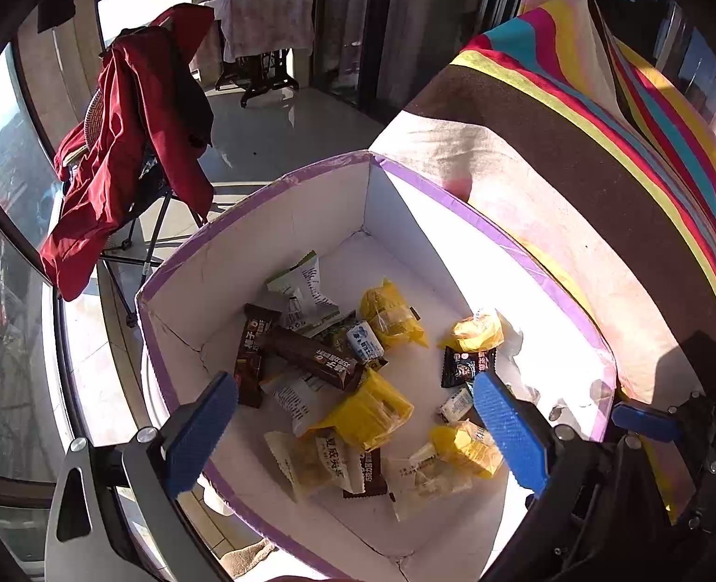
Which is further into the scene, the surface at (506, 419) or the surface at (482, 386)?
the surface at (482, 386)
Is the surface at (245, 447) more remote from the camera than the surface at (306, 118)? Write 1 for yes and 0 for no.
0
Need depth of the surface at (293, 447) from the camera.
~21.2 cm
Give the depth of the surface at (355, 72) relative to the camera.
~136.6 cm
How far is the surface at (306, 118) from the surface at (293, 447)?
~155.4 cm
